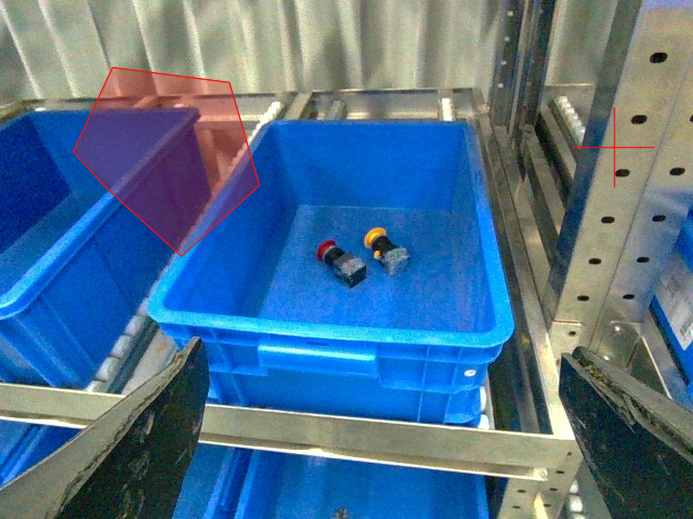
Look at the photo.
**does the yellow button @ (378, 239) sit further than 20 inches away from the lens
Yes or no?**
Yes.

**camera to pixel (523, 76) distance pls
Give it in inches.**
37.1

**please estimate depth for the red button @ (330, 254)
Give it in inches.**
25.9

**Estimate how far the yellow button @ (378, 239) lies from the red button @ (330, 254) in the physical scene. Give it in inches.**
3.2

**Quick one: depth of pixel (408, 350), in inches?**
14.1

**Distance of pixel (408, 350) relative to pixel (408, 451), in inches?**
6.2

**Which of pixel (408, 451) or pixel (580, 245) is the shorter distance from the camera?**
pixel (580, 245)

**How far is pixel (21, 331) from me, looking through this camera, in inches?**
17.3

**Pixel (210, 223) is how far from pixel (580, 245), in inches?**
15.3

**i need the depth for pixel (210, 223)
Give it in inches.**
19.7

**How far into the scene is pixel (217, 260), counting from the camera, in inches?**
20.3

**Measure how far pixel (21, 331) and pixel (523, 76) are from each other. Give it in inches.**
39.6

